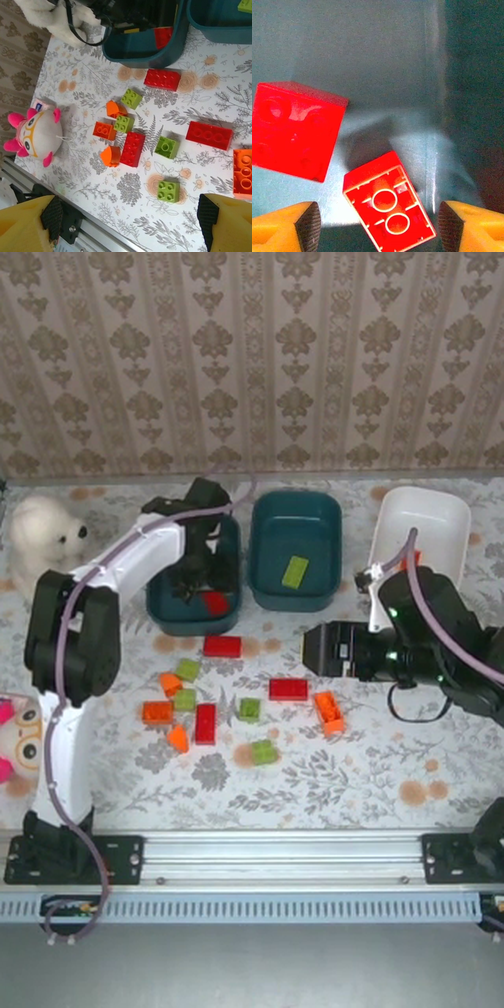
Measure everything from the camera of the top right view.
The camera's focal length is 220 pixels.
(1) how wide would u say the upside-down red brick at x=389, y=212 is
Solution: 3.1 cm.
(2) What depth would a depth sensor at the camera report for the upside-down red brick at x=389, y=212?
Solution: 10.8 cm.
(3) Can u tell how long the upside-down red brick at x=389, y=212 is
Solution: 5.1 cm.
